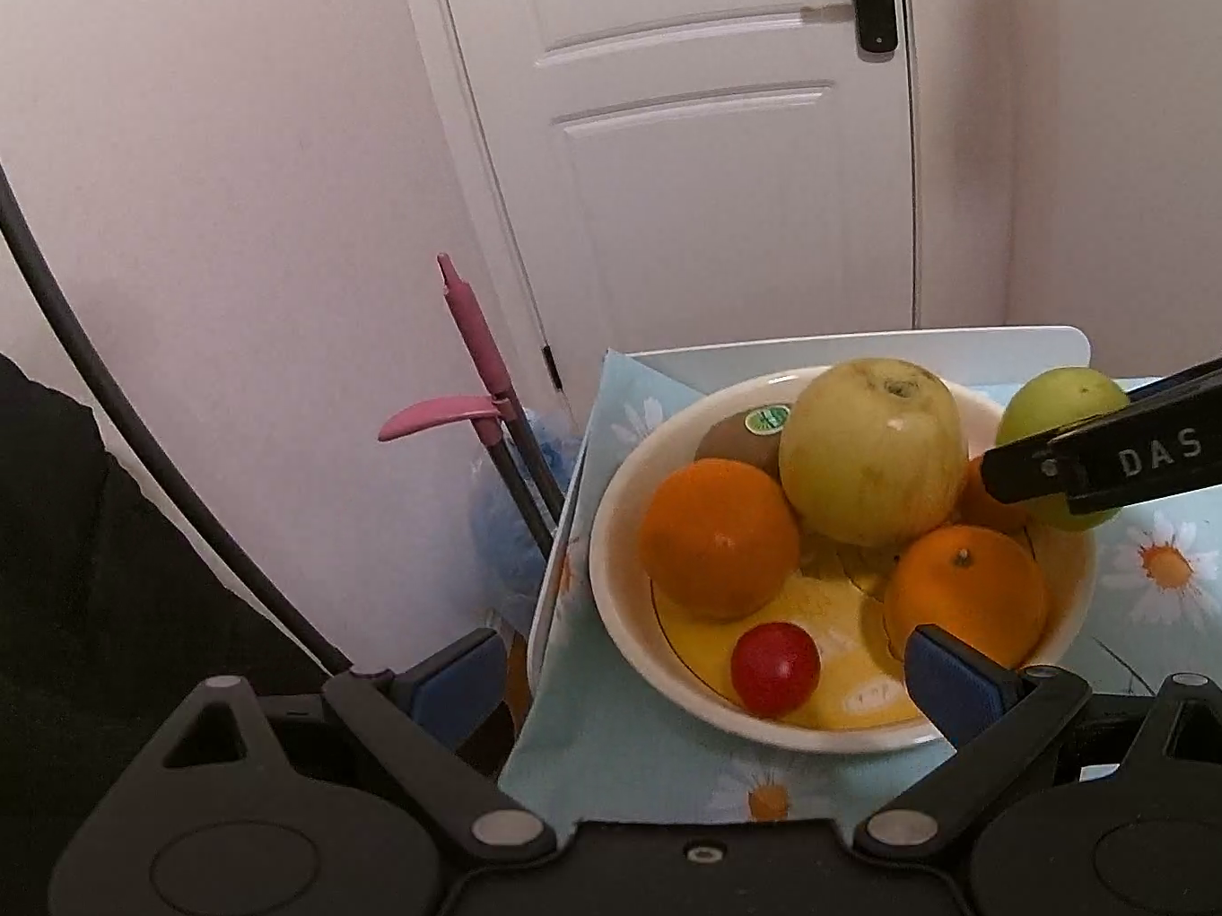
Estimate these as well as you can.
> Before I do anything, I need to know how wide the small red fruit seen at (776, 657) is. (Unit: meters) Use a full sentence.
To grasp the small red fruit seen at (776, 657), the gripper must open about 0.031 m.
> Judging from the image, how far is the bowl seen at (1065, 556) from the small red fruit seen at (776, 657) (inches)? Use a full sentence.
The estimated distance from the small red fruit seen at (776, 657) to the bowl seen at (1065, 556) is 4.6 in.
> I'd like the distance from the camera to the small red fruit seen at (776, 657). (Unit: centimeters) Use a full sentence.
In this image, the depth of the small red fruit seen at (776, 657) is roughly 21.5 cm.
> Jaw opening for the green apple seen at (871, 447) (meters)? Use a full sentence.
Edge to edge, the green apple seen at (871, 447) spans 0.067 m.
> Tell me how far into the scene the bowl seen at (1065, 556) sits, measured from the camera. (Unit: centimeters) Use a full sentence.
The bowl seen at (1065, 556) has a depth from the camera of 22.5 cm.
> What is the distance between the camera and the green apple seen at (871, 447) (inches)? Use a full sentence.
Along the camera's viewing axis, the green apple seen at (871, 447) is 8.5 in out.
